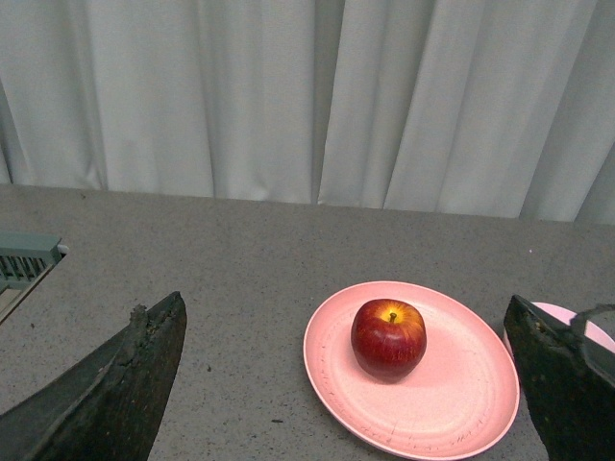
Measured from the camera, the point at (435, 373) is 17 inches away.
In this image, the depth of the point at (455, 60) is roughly 23 inches.
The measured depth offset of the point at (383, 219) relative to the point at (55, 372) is 12 inches.
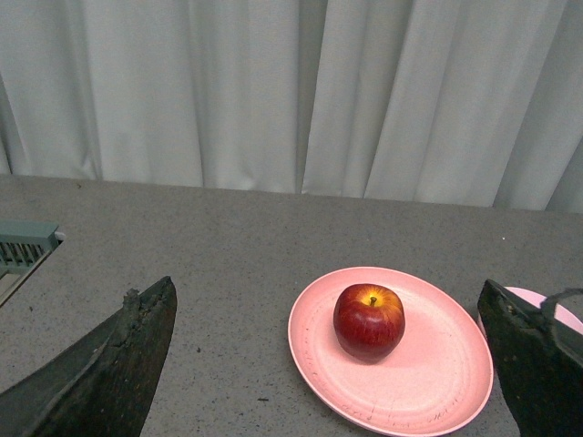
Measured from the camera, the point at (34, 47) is 24 inches away.
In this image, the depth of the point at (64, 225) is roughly 24 inches.
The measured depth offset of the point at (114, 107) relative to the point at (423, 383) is 10 inches.
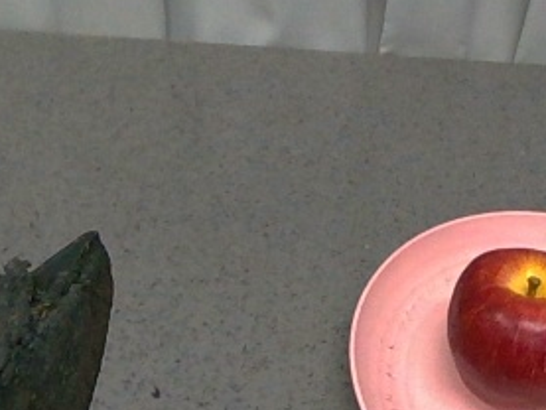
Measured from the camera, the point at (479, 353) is 15 inches away.
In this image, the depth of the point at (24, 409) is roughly 3 inches.
